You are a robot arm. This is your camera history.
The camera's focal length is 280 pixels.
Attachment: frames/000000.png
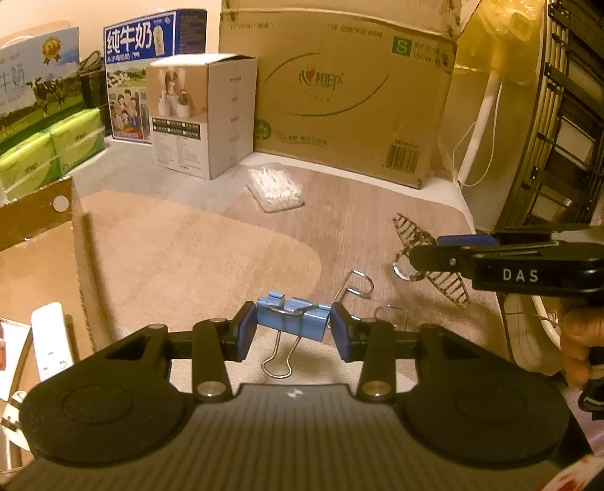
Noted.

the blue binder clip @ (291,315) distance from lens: 5.7 inches
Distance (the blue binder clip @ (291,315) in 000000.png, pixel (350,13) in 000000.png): 16.7 inches
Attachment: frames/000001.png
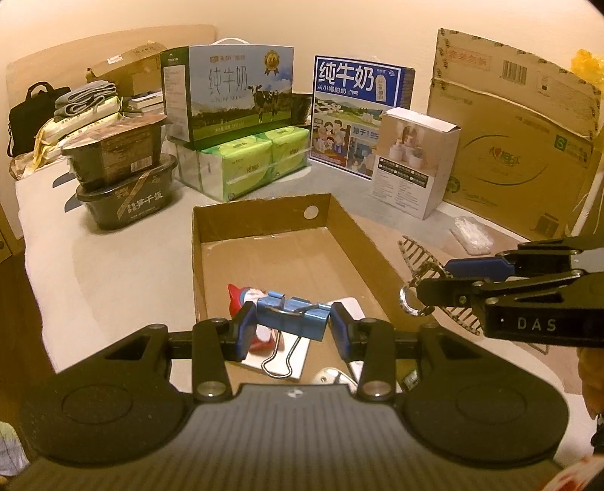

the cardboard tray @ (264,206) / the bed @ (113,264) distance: 9.9 inches
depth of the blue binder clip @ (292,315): 5.5 inches
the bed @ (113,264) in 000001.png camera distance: 14.3 inches
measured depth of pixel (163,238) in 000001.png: 16.6 inches
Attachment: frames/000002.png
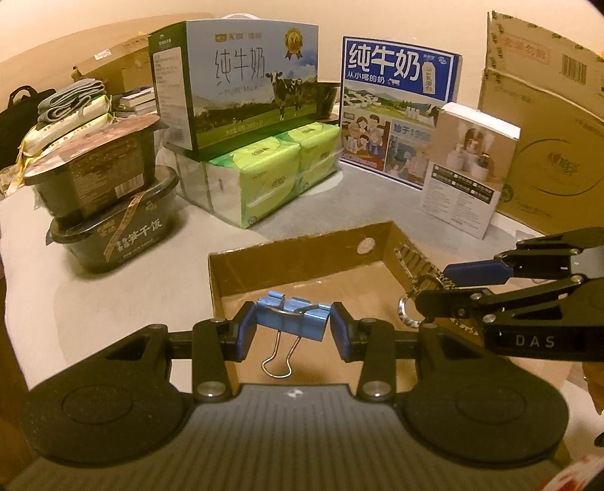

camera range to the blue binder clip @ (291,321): 5.7 inches
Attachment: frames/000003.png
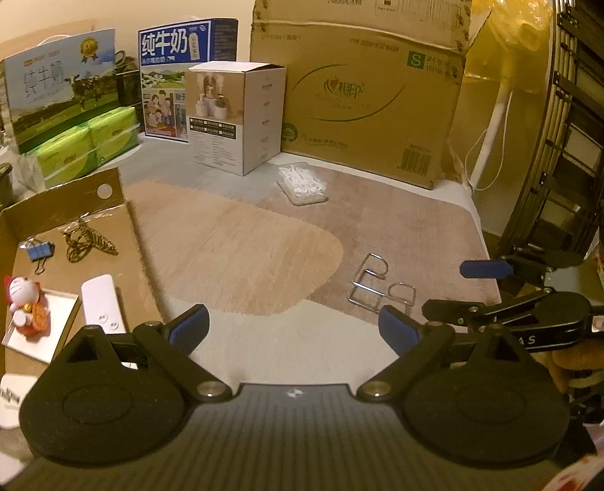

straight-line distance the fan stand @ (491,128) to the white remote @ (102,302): 42.4 inches
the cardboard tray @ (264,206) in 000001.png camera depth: 16.1 inches
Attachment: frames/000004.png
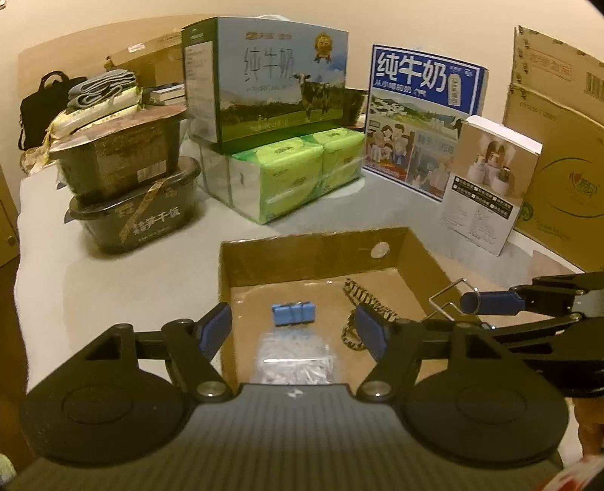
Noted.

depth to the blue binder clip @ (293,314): 10.3 inches
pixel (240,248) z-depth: 10.8 inches
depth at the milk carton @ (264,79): 14.0 inches
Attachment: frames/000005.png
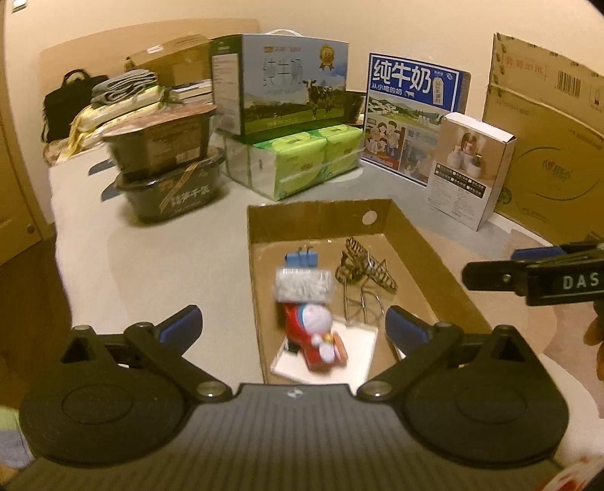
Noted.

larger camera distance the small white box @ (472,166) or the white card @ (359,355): The small white box
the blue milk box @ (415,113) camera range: 20.6 inches
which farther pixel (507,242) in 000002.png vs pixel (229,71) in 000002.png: Pixel (507,242) in 000002.png
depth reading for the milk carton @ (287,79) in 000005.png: 17.9 inches
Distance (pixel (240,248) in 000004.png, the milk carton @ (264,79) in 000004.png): 9.9 inches
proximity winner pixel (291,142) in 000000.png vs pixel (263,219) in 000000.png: Pixel (263,219) in 000000.png
